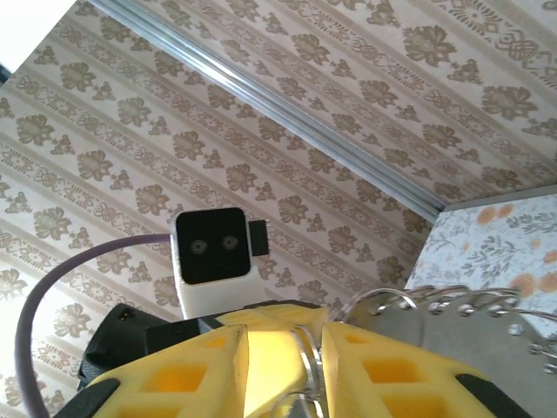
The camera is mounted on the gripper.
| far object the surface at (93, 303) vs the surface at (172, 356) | surface at (93, 303) |
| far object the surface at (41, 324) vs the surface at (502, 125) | surface at (41, 324) |
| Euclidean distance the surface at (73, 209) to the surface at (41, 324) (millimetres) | 229 |
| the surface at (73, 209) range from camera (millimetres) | 685 |
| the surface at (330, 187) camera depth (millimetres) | 794 |
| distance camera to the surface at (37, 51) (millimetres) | 701 |
